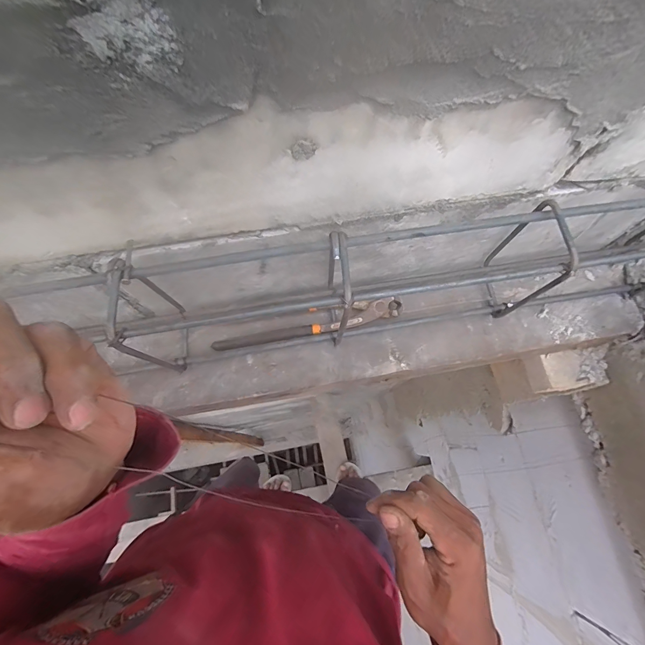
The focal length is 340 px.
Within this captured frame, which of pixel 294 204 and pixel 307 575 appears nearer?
pixel 294 204

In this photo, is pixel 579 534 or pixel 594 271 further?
pixel 579 534

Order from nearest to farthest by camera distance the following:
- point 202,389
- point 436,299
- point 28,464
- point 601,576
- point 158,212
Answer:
point 28,464 < point 158,212 < point 202,389 < point 436,299 < point 601,576

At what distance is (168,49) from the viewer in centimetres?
15.3

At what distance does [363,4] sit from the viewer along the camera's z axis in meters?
0.150

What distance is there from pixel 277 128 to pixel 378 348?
0.263 metres

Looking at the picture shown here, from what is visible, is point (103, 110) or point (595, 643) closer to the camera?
point (103, 110)

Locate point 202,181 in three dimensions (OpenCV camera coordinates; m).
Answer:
(-0.084, -0.099, 0.239)

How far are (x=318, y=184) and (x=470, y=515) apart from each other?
30.2 centimetres

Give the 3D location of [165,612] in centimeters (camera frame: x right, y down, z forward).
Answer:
(-9.6, 17.7, 20.8)

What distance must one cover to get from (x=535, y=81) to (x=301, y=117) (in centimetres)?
14.4

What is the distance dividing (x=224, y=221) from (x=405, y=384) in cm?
129.4

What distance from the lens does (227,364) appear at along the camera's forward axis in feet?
1.284

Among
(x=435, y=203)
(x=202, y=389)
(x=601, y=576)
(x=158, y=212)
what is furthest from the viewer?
(x=601, y=576)

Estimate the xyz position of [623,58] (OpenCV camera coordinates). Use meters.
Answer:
(0.177, -0.155, 0.201)

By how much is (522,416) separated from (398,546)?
537mm

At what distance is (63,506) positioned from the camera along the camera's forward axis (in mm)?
148

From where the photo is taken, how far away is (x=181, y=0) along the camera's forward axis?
13.6cm

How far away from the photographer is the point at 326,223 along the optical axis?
12.05 inches

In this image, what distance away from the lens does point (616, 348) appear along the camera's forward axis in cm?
45.4

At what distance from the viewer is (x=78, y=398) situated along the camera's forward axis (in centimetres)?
13.5

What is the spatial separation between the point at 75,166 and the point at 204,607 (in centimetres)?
29.3

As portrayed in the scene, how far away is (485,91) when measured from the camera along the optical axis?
210mm
